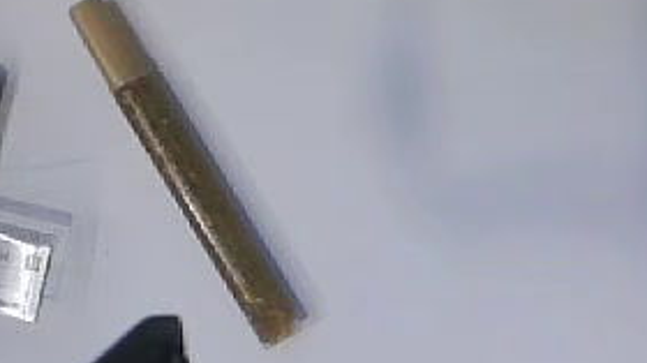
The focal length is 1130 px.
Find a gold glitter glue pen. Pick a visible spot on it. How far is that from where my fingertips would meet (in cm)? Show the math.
Where the fingertips would meet: pixel (470, 343), depth ≈ 12.1 cm
Gold glitter glue pen: pixel (209, 202), depth ≈ 37.2 cm
Ahead = object depth − fingertip depth = 37.2 − 12.1 = 25.1 cm
Right of the fingertips ≈ -8.8 cm
Down from the fingertips ≈ 0.6 cm
Straight-line distance = √(ahead² + right² + down²) = √(25.1² + (-8.8)² + 0.6²) = 26.6 cm
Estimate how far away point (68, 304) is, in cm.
39.0
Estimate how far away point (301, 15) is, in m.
0.379
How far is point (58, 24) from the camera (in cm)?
39.0
